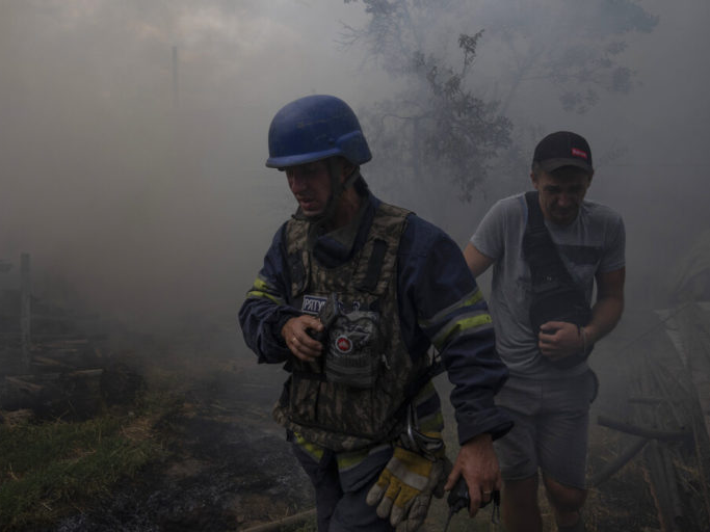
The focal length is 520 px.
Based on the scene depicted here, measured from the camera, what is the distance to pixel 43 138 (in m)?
13.0

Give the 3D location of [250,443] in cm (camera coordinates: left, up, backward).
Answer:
(100, -169, -491)

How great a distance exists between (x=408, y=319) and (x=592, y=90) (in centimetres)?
1189

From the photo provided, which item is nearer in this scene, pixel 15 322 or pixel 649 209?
pixel 15 322

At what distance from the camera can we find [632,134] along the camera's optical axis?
14.5m

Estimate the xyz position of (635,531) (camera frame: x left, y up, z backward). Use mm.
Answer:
(-1968, -1863, -3637)

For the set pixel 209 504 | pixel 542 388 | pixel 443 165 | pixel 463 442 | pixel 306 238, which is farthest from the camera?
pixel 443 165

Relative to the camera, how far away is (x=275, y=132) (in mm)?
1836

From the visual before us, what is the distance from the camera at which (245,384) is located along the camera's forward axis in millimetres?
6670

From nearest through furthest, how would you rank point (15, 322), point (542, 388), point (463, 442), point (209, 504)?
point (463, 442) < point (542, 388) < point (209, 504) < point (15, 322)

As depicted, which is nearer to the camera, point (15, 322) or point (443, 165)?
point (15, 322)

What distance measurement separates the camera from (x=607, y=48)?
413 inches

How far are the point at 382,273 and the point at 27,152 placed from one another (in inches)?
552

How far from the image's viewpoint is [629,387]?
19.7ft

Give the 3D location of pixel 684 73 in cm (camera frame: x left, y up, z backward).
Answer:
(-945, 553, -1488)

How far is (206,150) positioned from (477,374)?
15.9 metres

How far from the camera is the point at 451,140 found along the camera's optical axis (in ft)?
30.4

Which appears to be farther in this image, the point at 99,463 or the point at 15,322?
the point at 15,322

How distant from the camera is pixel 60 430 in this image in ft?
15.5

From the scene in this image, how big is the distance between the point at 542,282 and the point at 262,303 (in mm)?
1392

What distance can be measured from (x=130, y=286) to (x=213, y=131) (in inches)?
276

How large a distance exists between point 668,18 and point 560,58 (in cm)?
660

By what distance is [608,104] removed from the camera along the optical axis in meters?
13.8
